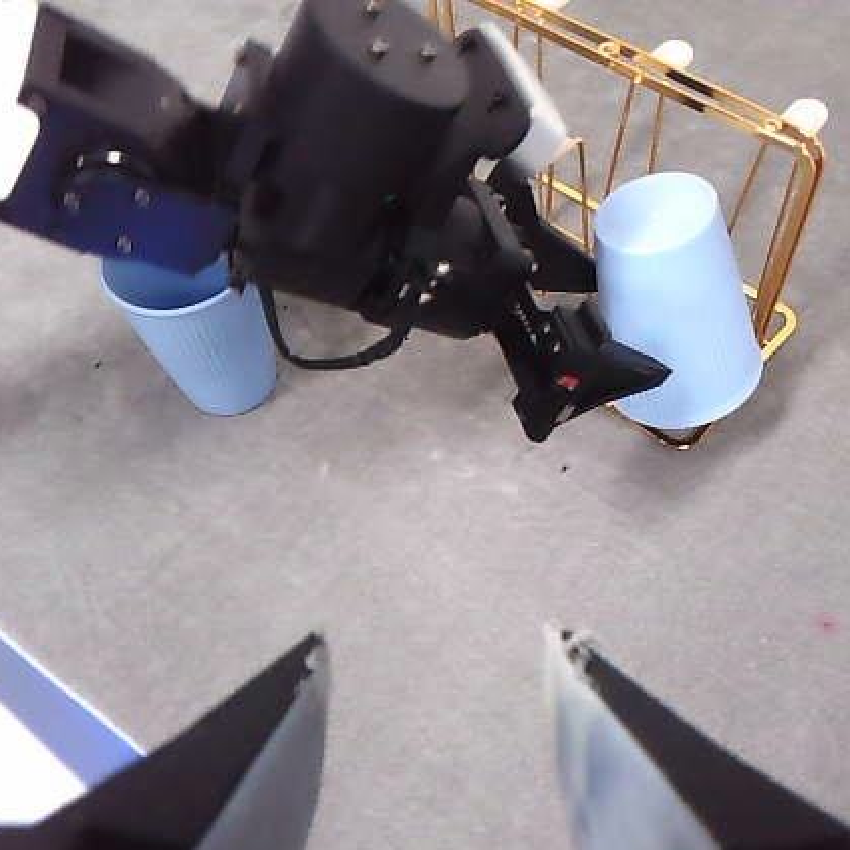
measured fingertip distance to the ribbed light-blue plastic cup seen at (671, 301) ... 314 millimeters.
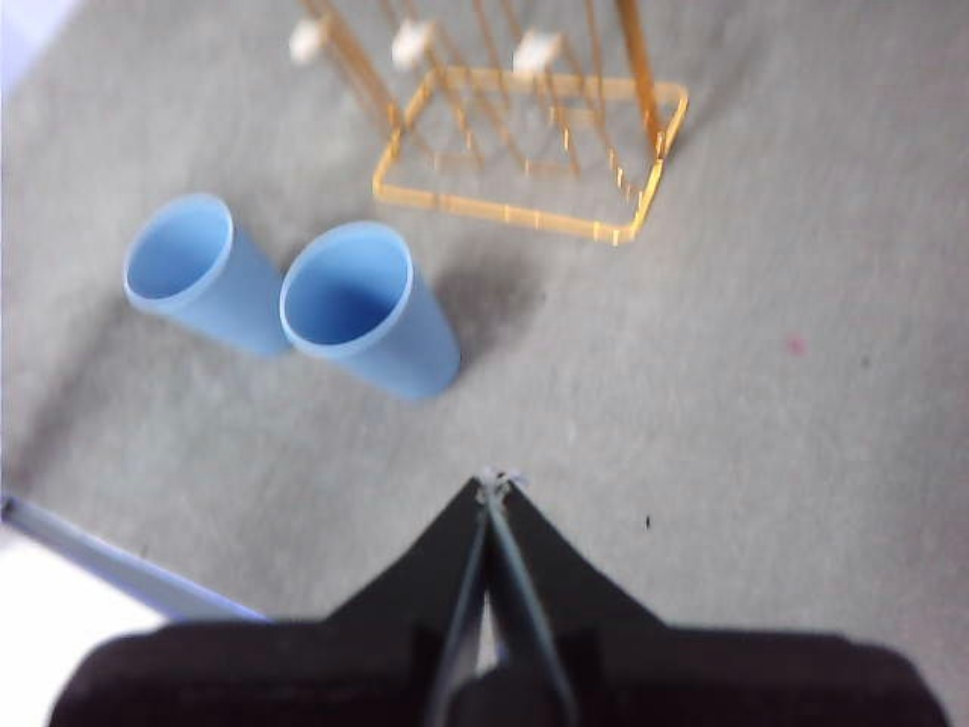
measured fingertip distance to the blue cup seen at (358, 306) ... 326 millimeters.
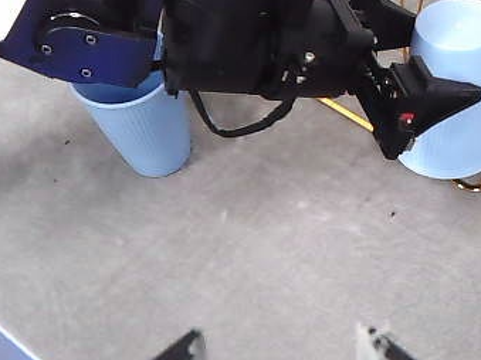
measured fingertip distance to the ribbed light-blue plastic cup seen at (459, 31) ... 323 millimeters.
